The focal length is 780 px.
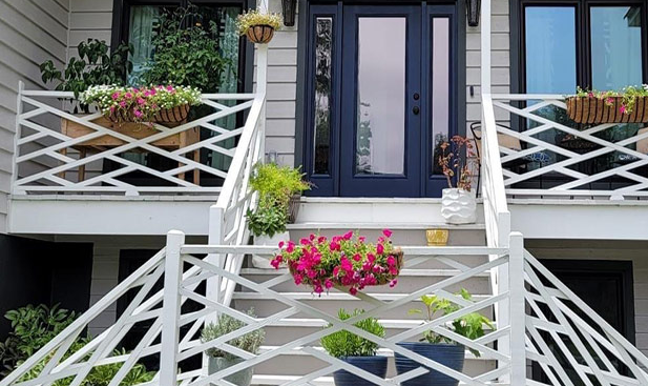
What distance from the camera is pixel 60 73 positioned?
22.0 feet

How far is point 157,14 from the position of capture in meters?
7.36

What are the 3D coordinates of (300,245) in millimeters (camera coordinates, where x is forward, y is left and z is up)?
(3830, 113, -259)

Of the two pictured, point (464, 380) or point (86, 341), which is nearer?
point (464, 380)

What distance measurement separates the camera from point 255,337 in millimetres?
4104

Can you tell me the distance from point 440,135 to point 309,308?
3542 mm

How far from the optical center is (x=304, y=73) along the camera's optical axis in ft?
23.2

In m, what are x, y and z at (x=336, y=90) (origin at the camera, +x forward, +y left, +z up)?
(7.10, -0.12, 0.93)

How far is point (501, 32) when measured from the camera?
6.98 metres

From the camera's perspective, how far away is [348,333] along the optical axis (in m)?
3.87

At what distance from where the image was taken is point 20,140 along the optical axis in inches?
241

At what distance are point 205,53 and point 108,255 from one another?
2007mm

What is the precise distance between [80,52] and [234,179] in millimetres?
2605

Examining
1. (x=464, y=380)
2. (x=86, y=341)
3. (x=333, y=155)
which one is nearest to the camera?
(x=464, y=380)

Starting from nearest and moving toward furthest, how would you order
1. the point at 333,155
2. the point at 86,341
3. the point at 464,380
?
the point at 464,380 → the point at 86,341 → the point at 333,155

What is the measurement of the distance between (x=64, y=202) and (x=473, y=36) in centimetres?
378

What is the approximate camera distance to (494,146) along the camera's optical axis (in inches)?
215

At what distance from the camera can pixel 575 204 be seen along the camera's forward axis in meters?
5.65

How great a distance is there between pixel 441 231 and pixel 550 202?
849 mm

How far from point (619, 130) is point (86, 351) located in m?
4.89

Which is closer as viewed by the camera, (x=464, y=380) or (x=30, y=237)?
(x=464, y=380)

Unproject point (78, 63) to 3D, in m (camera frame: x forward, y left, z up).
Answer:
(6.74, 2.11, 1.11)

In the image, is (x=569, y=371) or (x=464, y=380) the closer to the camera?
(x=464, y=380)
